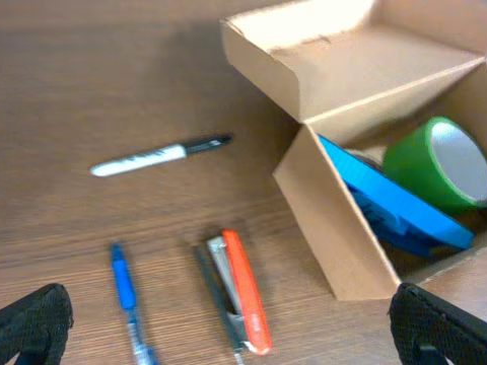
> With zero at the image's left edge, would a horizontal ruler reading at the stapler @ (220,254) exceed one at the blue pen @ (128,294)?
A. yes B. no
A
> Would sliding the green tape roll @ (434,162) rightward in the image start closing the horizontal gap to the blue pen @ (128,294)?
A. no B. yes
A
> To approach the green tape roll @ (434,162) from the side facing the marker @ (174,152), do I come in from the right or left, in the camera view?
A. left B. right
A
